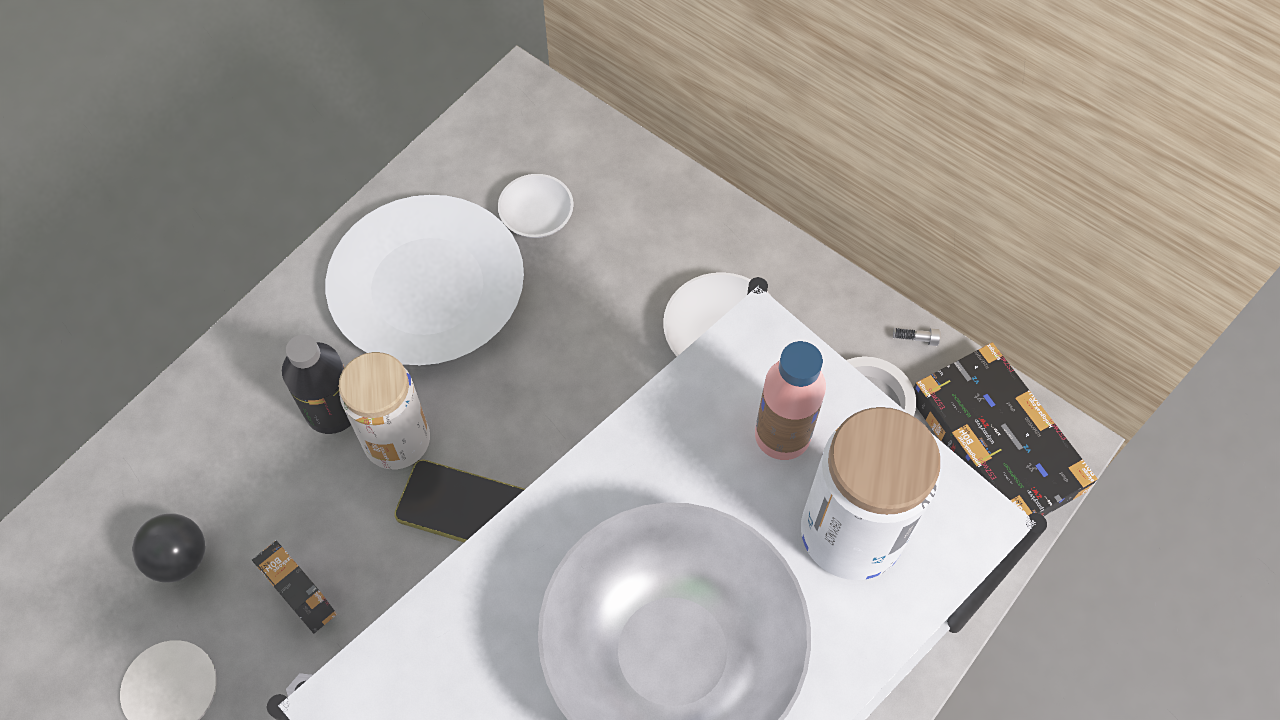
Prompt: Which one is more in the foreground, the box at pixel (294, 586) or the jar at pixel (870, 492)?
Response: The jar

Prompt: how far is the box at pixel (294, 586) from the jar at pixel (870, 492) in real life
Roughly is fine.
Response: 2 ft

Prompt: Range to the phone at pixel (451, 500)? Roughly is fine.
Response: 4 ft

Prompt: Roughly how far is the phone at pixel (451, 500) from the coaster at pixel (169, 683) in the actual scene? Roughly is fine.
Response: 1 ft

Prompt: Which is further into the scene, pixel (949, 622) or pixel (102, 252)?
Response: Pixel (102, 252)

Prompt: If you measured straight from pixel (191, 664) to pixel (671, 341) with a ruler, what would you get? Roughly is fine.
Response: 2 ft

